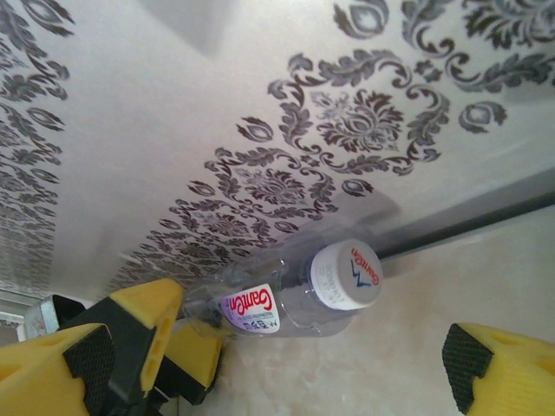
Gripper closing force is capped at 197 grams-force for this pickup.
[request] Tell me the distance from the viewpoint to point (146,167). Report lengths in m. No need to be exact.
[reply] 0.17 meters
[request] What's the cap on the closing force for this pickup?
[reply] 197 grams-force
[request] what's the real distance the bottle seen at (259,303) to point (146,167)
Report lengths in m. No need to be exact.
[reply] 0.09 meters
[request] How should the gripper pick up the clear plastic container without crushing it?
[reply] Grip its middle gently.
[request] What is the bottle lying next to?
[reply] The bottle is lying next to the wall with the floral pattern.
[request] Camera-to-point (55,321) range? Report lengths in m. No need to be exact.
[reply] 0.24 meters
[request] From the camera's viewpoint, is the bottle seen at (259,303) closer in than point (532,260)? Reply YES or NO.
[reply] NO
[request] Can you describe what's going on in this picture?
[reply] A clear plastic bottle with a white cap lies on its side on a pale, glossy floor. Behind it is a light wall with dark, ornate floral patterns. Yellow and black gripper parts show at the edges of the view.
